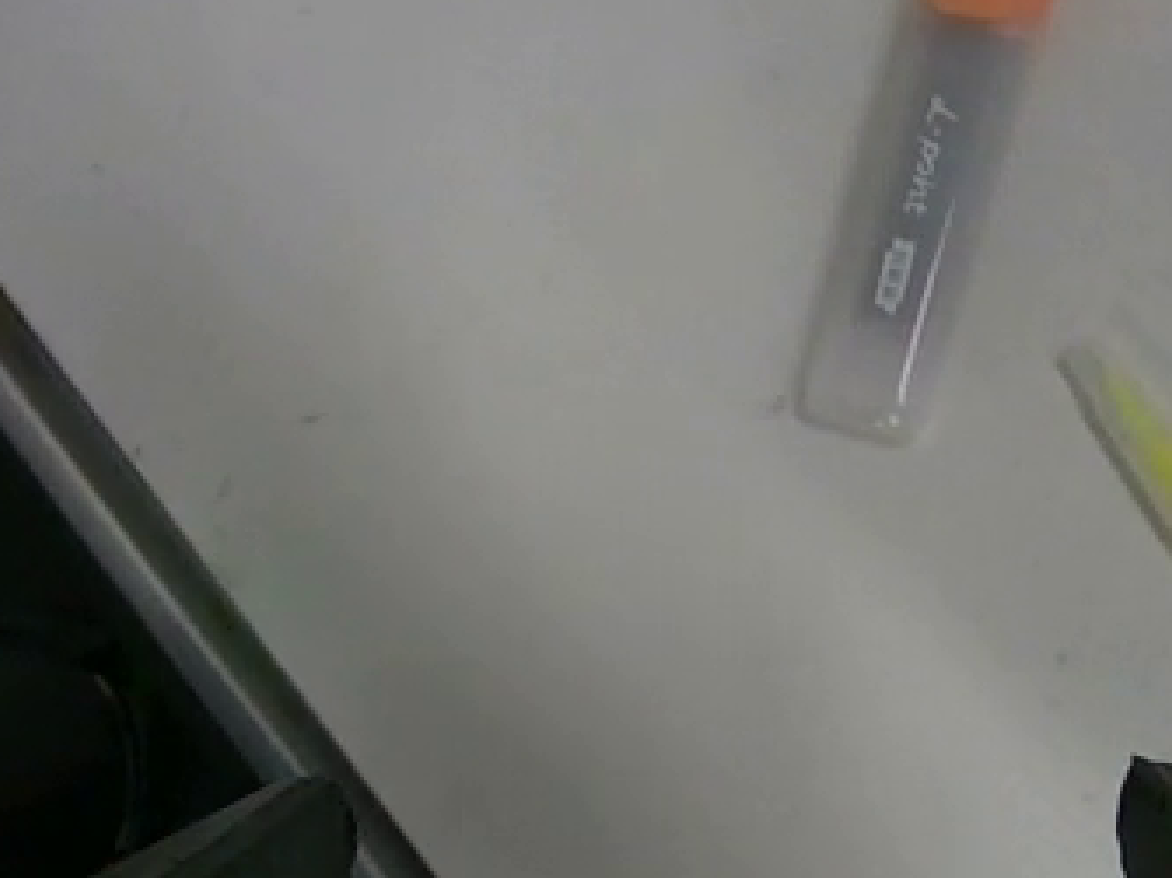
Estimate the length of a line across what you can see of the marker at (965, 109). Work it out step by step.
Actual span ≈ 2.1 cm
Edges: (895, 88), (1005, 122)
Span in pixels = √((1005 − 895)² + (122 − 88)²) = 115 px
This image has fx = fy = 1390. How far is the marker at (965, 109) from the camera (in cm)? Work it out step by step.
Distance from the camera = focal length × actual span ÷ span in pixels = 1390 × 2.1 ÷ 115 = 25.4 cm
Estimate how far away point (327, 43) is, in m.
0.290
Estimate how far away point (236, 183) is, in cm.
29.6
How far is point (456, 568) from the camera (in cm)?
28.2
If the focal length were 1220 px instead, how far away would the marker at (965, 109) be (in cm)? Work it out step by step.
Distance from the camera = focal length × actual span ÷ span in pixels = 1220 × 2.1 ÷ 115 = 22.3 cm
